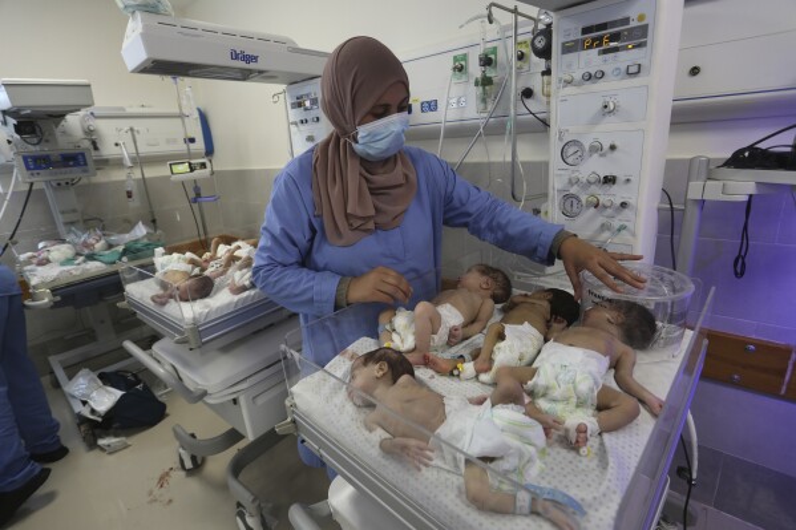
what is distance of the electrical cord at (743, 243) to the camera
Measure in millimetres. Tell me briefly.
Around 1201 mm.
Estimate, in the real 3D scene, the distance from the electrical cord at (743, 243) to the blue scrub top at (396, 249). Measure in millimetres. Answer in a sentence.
The distance is about 872 mm.
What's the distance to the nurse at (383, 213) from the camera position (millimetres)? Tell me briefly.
Depth: 1057 mm.
